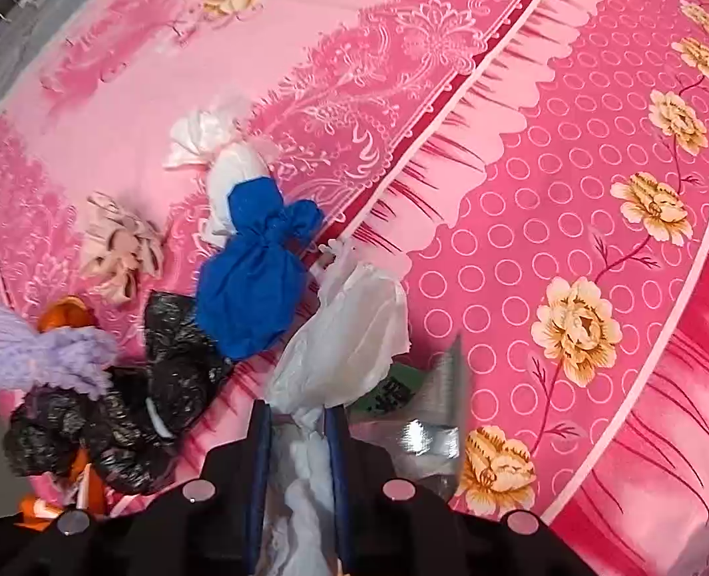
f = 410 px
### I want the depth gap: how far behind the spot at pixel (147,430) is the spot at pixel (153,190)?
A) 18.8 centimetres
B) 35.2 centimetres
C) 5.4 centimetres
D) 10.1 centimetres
D

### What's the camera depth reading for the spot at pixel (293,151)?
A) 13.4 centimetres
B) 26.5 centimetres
B

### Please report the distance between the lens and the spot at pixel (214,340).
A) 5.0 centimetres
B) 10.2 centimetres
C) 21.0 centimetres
C

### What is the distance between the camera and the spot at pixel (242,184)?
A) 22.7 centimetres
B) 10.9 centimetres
A

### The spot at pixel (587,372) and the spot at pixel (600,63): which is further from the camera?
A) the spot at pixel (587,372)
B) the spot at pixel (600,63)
B

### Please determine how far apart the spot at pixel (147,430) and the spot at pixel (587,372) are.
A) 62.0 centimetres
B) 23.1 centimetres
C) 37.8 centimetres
B

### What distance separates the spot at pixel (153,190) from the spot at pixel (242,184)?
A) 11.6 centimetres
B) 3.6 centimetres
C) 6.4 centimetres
A

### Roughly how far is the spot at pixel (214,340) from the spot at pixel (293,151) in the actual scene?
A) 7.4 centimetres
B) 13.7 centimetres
B

